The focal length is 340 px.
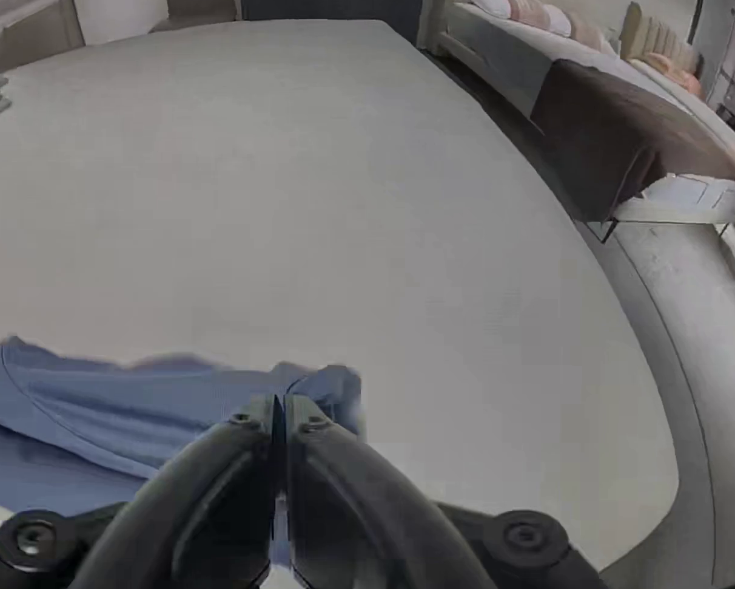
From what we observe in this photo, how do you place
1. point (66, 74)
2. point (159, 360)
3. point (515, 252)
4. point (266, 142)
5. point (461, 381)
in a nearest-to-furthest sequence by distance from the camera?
point (159, 360) → point (461, 381) → point (515, 252) → point (266, 142) → point (66, 74)

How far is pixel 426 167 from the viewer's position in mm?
456

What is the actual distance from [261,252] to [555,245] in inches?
14.24

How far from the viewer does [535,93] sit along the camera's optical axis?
4.729ft

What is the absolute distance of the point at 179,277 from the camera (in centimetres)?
29.3

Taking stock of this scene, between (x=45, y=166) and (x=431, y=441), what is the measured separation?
25.31 inches

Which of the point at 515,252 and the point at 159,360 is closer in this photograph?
the point at 159,360

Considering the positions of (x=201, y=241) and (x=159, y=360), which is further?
(x=201, y=241)

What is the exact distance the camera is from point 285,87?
0.556 m

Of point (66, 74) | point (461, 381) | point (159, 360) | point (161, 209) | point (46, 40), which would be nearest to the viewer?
point (159, 360)

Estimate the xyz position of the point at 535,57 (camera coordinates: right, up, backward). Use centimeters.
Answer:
(93.5, 112.9, -137.1)

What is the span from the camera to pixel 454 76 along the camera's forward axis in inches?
85.52

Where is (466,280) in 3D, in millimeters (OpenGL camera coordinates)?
(103, 13, -350)

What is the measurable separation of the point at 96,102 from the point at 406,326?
74.1 cm

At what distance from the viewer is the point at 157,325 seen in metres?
0.261

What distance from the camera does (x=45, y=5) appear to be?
0.956 metres

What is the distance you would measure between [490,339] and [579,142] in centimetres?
141.2

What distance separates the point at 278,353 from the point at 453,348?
151 millimetres

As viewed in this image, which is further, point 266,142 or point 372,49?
point 372,49

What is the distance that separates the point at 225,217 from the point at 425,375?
0.260 m

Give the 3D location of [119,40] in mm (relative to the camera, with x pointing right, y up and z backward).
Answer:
(-854, 912, -772)

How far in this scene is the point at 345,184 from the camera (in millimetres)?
406

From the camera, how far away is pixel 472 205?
42.3 cm
